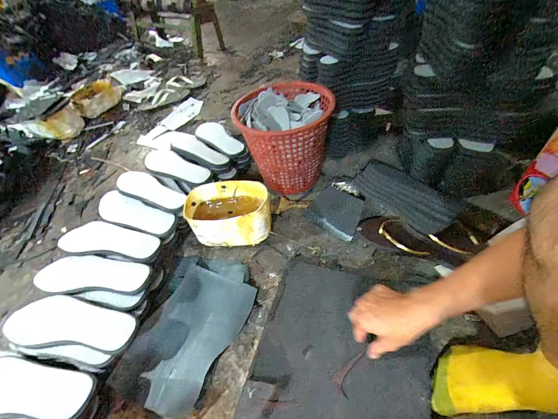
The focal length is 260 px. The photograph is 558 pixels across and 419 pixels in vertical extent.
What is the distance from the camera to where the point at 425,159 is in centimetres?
67.5

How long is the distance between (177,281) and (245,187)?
0.278 metres

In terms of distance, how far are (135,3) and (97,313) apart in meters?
1.965

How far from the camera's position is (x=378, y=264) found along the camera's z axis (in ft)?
2.013

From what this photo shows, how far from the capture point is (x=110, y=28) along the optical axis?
5.407ft

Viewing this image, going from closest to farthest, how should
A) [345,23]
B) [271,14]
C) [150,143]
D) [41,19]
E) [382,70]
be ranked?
[345,23], [382,70], [150,143], [41,19], [271,14]

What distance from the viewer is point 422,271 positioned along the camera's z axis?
1.935ft

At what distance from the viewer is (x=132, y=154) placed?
40.81 inches

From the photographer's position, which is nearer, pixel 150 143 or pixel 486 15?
pixel 486 15

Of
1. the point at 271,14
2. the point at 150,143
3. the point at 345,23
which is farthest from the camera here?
the point at 271,14

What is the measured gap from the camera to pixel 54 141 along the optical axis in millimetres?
1097

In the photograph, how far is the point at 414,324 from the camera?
1.242ft

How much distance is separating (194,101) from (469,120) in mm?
1091

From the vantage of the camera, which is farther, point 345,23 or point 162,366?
point 345,23

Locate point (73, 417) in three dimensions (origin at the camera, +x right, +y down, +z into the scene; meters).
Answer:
(-0.322, 0.325, 0.410)

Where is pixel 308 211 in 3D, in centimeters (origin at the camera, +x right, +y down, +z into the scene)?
(8.1, 0.5, 72.4)

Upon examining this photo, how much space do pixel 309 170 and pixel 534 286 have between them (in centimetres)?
55.3

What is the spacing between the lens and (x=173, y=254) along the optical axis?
0.638 m

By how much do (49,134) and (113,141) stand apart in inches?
11.43

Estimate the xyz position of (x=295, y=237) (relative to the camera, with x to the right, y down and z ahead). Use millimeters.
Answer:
(43, 74, 687)

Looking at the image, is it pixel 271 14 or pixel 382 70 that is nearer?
pixel 382 70

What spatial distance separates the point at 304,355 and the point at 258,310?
0.141 meters

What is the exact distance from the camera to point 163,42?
1.869 meters
